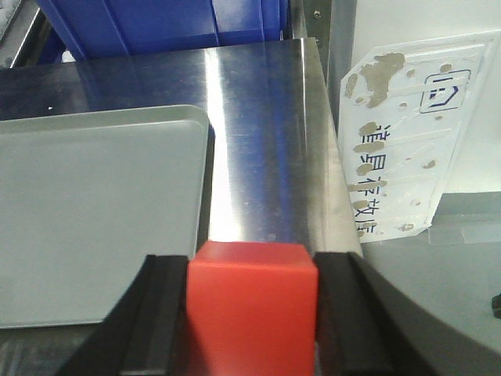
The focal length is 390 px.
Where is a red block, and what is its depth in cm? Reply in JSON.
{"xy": [252, 314], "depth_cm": 9.6}
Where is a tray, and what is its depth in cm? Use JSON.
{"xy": [95, 212], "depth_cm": 36.4}
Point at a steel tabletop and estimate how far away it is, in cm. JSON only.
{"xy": [258, 141], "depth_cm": 41.2}
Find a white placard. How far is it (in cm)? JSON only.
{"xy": [407, 133], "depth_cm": 91.1}
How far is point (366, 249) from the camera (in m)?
1.20
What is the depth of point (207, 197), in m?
0.37
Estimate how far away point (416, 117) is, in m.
0.88
